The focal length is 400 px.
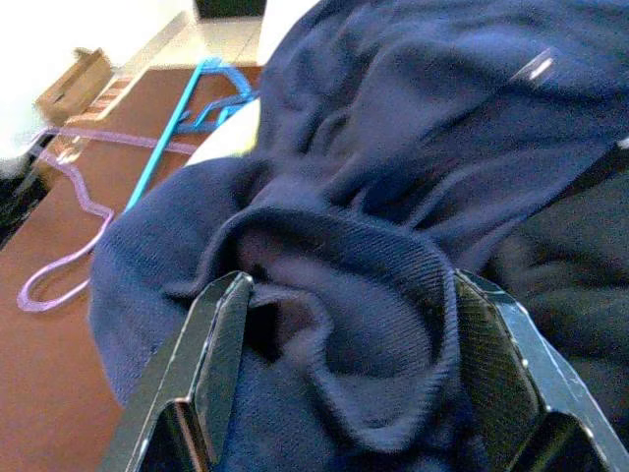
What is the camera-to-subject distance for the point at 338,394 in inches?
3.50

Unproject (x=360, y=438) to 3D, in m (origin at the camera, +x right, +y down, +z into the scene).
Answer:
(0.009, 0.042, 0.082)

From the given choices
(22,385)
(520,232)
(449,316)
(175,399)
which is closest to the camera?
(175,399)

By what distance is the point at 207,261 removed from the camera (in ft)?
0.39

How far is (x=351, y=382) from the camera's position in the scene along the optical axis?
96 mm

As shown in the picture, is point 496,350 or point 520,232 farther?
point 520,232

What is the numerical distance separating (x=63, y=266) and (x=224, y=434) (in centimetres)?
27.4

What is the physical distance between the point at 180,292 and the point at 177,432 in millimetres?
58

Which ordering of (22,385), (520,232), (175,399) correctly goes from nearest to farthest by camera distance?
(175,399)
(520,232)
(22,385)

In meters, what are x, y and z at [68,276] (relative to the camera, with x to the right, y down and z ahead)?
(-0.180, 0.029, 0.285)

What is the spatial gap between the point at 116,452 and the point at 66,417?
191 mm

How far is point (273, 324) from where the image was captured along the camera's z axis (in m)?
0.11

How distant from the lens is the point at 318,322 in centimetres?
9.9

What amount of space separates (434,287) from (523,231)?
0.187 feet

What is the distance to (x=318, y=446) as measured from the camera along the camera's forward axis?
88 millimetres

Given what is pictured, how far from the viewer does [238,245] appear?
121 mm

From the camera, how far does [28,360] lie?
0.24 metres

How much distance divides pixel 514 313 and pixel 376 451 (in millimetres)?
42

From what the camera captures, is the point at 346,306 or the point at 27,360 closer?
the point at 346,306

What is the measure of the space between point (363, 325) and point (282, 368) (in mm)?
23

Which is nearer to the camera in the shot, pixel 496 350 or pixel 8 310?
pixel 496 350

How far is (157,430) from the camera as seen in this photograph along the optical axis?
0.206 feet

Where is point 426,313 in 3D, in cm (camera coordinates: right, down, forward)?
(2.7, 1.9, 10.1)
